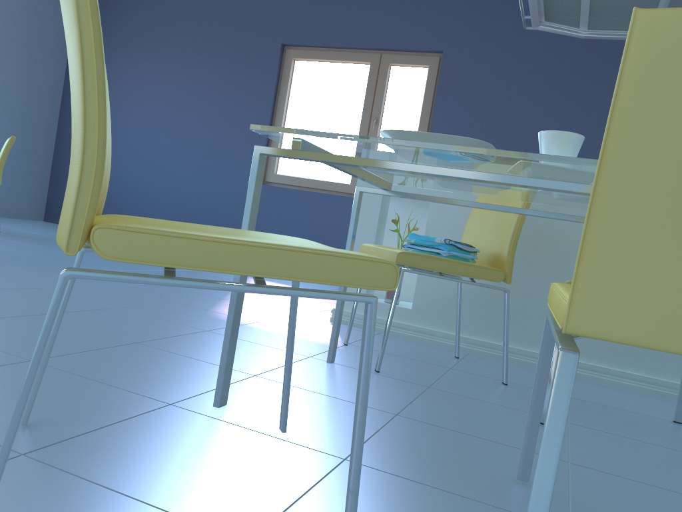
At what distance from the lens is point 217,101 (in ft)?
18.0

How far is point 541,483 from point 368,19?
4.85 metres

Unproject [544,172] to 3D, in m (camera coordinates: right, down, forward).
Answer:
(0.38, -0.16, 1.10)

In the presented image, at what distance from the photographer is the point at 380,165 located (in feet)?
3.68

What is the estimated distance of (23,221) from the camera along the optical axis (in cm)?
580

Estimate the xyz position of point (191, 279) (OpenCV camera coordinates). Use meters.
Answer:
(-0.18, 0.03, 0.72)

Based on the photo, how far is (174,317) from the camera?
7.05ft

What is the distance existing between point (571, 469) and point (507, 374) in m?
0.71

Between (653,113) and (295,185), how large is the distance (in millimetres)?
4680

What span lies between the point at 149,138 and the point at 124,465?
209 inches

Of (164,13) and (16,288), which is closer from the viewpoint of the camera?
(16,288)

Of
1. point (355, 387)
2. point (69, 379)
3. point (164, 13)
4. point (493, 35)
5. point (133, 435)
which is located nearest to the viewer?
point (133, 435)

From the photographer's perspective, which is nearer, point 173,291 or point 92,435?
point 92,435

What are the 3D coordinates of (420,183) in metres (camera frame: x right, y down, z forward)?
(0.23, -0.20, 1.67)

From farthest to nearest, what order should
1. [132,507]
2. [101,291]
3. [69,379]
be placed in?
[101,291]
[69,379]
[132,507]

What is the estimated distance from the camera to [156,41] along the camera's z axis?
576cm

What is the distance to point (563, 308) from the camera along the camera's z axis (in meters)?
0.75

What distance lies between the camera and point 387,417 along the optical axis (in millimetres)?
1377

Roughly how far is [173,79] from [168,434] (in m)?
5.21

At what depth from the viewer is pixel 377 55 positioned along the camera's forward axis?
16.4 feet

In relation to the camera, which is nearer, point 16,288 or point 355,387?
point 355,387

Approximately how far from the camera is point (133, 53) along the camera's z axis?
5.86 m

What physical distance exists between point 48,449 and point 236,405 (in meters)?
0.43
